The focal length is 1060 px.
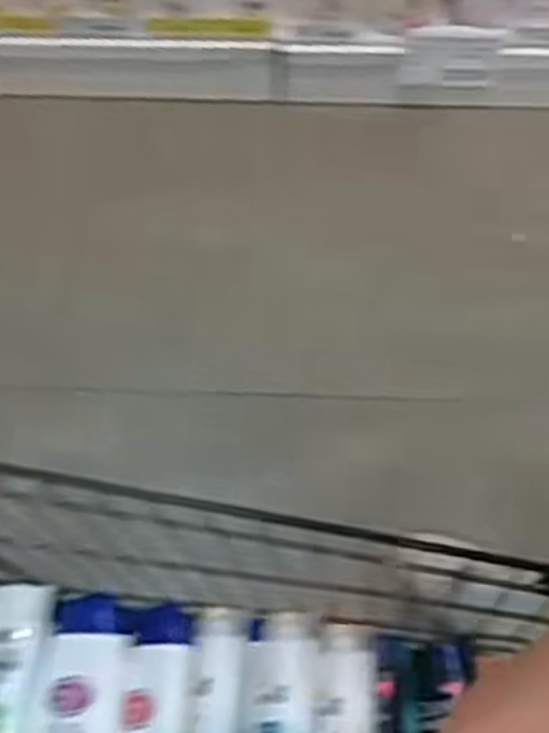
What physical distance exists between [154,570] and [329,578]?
131mm

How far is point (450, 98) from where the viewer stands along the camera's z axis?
1.69 m

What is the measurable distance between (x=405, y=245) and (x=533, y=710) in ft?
4.31

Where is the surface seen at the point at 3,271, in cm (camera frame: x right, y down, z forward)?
(-40.6, -14.1, 160.6)

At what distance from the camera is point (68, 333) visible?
1.64 m

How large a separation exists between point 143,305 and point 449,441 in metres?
0.54

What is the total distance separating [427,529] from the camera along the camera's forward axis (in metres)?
1.36

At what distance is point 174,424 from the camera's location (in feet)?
4.93

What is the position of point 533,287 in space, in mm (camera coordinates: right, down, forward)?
(399, -120, 1636)

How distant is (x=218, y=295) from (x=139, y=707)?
3.048ft

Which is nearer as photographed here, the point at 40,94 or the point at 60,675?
the point at 60,675

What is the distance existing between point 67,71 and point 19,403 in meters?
0.55

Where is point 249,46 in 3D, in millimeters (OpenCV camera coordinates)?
(-37, -475, 1612)

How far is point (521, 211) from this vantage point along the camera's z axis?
63.95 inches

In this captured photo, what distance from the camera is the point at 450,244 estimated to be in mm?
1635

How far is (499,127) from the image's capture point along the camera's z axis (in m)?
1.68

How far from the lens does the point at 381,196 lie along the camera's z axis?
1621 millimetres

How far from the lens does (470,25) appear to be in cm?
156.9

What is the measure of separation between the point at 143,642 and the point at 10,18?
1.10m
